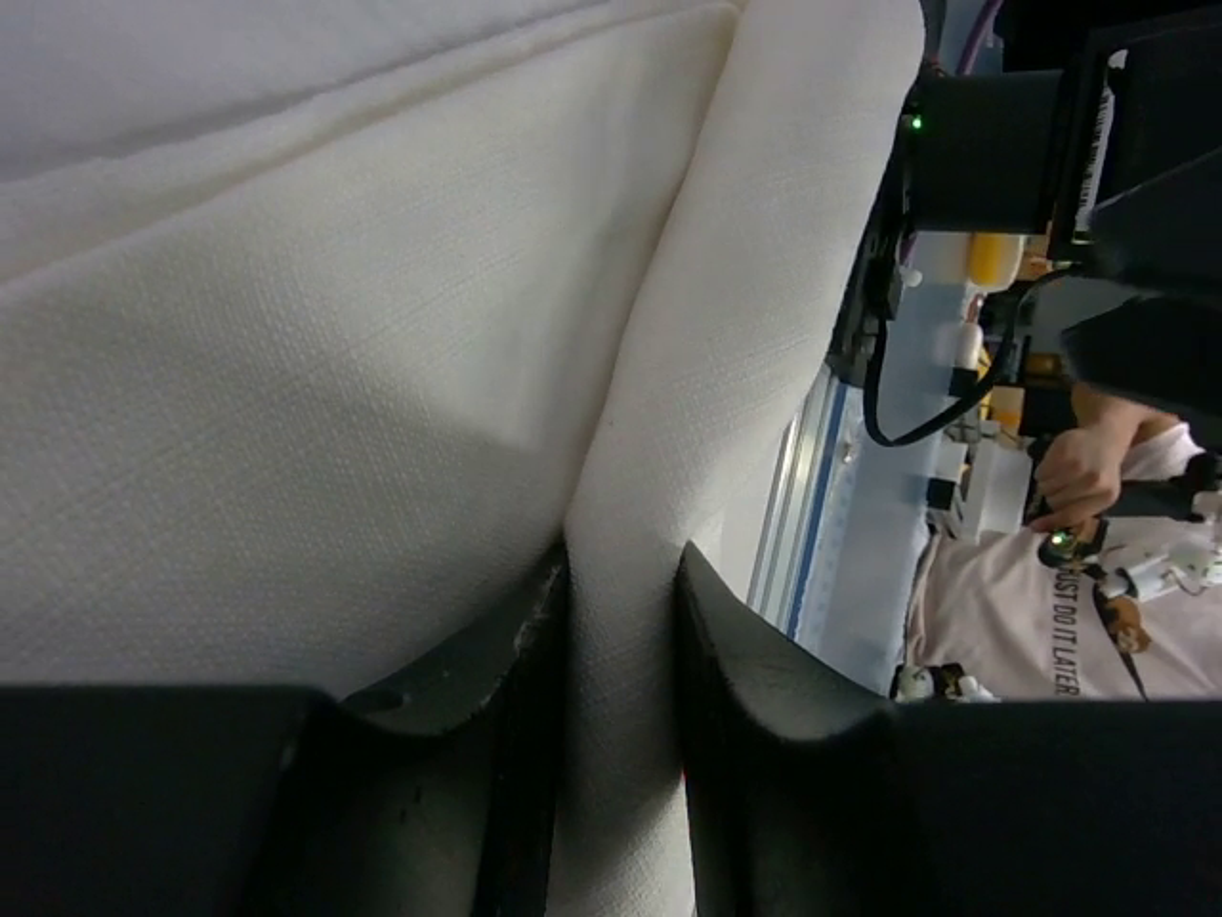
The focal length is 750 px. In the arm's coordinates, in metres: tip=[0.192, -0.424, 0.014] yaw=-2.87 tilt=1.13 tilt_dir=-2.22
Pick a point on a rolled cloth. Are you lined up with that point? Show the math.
Rolled cloth: at (621, 478)
Spot straight below the gripper: (596, 550)
Gap right in the picture: about -0.010 m (measured parallel to the ground, though from here the point appears right of the landing spot)
Gap up in the picture: about 0.019 m
Picture right, in the arm's axes = (cos(yaw), sin(yaw)) = (cos(-2.87), sin(-2.87)) = (-0.963, -0.268)
Picture up, in the arm's axes = (-sin(yaw), cos(yaw)) = (0.268, -0.963)
Move = gap right * picture right + gap up * picture up = -0.010 * (-0.963, -0.268) + 0.019 * (0.268, -0.963) = (0.015, -0.016) m
Target = tip + move = (0.192, -0.424) + (0.015, -0.016) = (0.207, -0.440) m
Distance to move = sqrt(0.015^2 + (-0.016)^2) = 0.022 m
Lined up (within 0.02 m)? 0.022 >= 0.02, so no
